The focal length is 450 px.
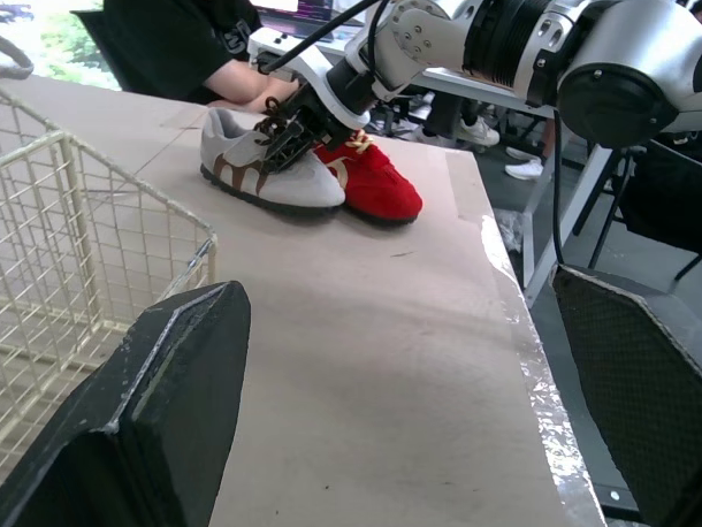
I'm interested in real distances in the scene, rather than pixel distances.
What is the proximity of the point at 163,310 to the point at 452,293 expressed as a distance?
1.055ft

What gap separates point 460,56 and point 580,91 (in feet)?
0.278

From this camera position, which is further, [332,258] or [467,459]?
[332,258]

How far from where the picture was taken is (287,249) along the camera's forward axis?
0.391m

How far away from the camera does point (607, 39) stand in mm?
250

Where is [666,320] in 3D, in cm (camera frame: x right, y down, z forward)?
(4.8, 0.9, 6.8)

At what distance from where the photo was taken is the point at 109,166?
0.193m

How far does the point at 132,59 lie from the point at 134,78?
3.5cm

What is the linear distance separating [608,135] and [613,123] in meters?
0.010

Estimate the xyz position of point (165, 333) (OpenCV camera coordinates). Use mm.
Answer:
(-28, 10, 69)

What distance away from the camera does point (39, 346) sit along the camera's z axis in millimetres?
263

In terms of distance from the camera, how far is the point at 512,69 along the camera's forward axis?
0.956ft

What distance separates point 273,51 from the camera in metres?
0.350

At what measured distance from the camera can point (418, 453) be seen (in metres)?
0.247

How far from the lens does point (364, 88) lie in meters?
0.361

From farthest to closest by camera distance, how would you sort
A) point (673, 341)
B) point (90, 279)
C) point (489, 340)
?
1. point (489, 340)
2. point (90, 279)
3. point (673, 341)

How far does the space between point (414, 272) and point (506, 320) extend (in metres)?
0.086

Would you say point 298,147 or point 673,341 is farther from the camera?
point 298,147

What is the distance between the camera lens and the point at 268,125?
0.408 meters

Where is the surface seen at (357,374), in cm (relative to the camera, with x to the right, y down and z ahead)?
(0.4, 6.9, 28.8)

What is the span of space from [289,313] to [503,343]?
0.516 ft

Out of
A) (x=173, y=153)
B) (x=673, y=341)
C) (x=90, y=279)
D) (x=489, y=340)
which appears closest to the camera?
(x=673, y=341)

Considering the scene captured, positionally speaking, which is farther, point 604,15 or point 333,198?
point 333,198
